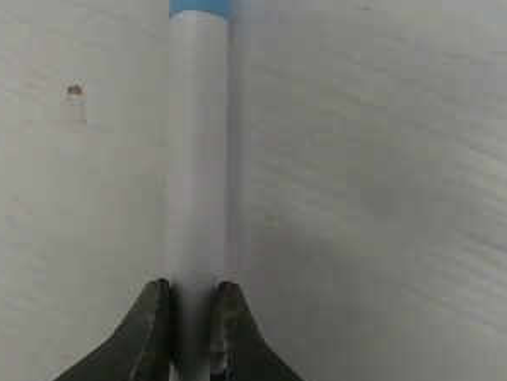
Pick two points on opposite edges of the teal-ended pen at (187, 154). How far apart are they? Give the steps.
Physical span ≈ 1.2 cm
Endpoints: (167, 154), (225, 155)
Apparent span = √((225 − 167)² + (155 − 154)²) = 58 px
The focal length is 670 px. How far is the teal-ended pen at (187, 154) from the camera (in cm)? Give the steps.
Depth = focal length × physical span / apparent span = 670 × 1.2 / 58 = 13.9 cm
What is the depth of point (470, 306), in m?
0.15
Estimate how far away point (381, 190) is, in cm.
15.1
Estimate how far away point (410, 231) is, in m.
0.15
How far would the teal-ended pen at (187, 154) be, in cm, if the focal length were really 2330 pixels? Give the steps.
Depth = focal length × physical span / apparent span = 2330 × 1.2 / 58 = 48.2 cm
